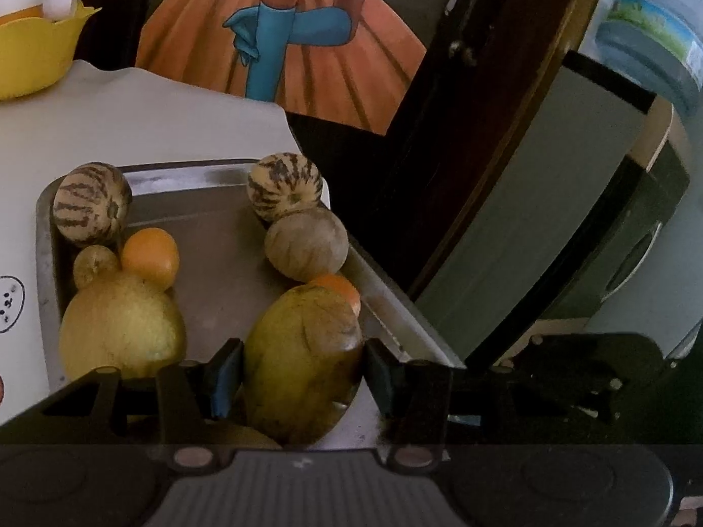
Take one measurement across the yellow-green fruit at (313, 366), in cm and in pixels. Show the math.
Real span: about 4.5 cm
Edges: (244, 359), (358, 371)
Span in pixels = sqrt((358 - 244)^2 + (371 - 359)^2) = 115 px
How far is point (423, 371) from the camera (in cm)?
10.2
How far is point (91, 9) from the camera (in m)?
0.338
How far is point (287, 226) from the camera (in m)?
0.224
